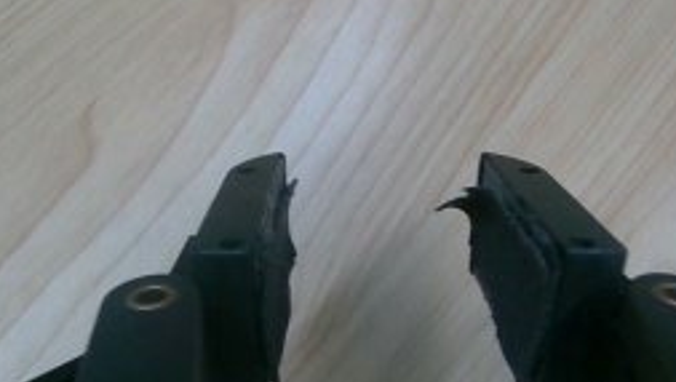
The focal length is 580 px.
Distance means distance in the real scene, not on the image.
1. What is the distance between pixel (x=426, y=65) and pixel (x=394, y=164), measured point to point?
It comes to 3.0 cm.
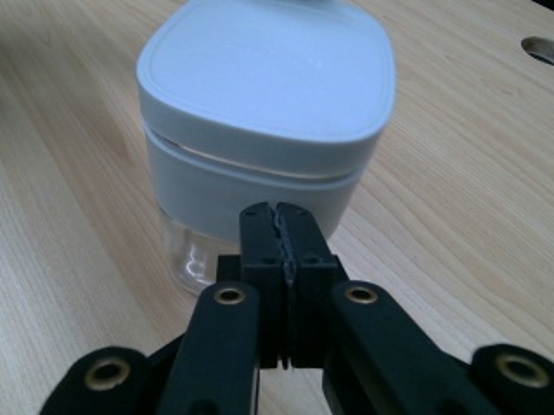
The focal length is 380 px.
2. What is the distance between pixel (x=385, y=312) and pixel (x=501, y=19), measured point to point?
It comes to 46.0 cm.
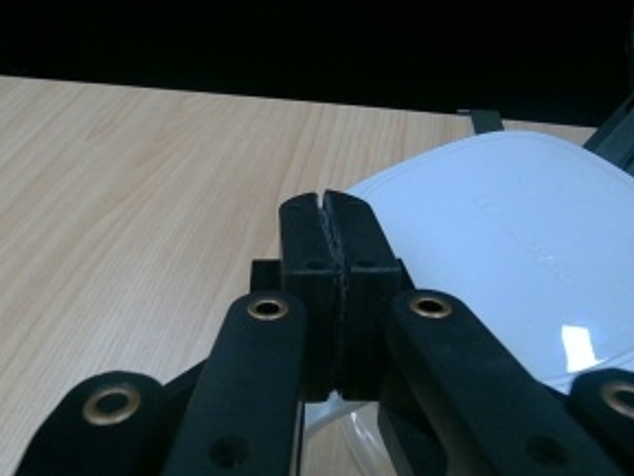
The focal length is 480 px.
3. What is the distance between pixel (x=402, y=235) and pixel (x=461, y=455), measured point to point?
It comes to 7.3 cm.
